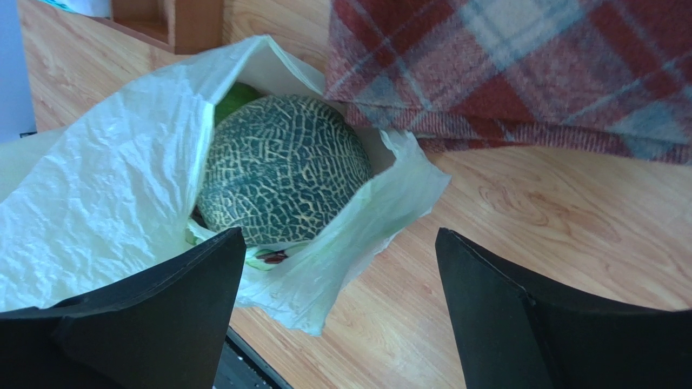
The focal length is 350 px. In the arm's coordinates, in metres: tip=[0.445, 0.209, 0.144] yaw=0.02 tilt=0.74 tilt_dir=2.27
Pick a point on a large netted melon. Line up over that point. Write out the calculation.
Large netted melon: at (280, 170)
Where the gripper would land: (360, 219)
Gap right in the picture ≈ -0.050 m
Gap up in the picture ≈ 0.016 m
Picture right, in the arm's axes = (cos(yaw), sin(yaw)) = (cos(0.02), sin(0.02)) = (1.000, 0.020)
Picture up, in the arm's axes = (-sin(yaw), cos(yaw)) = (-0.020, 1.000)
Move = gap right · picture right + gap up · picture up = -0.050 · (1.000, 0.020) + 0.016 · (-0.020, 1.000) = (-0.050, 0.015) m
New position = tip + move = (0.445, 0.209) + (-0.050, 0.015) = (0.395, 0.224) m
Length of the move = √((-0.050)² + 0.015²) = 0.052 m
Already lined up (within 0.02 m)? 0.052 ≥ 0.02, so no
